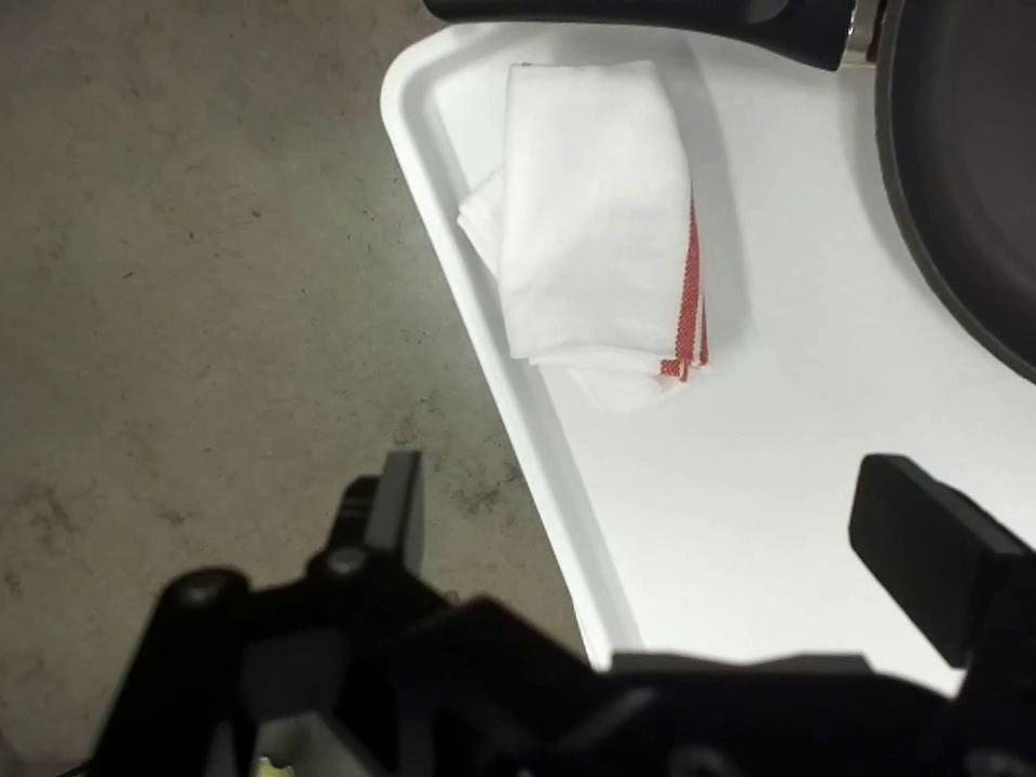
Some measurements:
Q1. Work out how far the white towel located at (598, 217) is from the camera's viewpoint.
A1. 375 millimetres

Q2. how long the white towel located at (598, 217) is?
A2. 177 millimetres

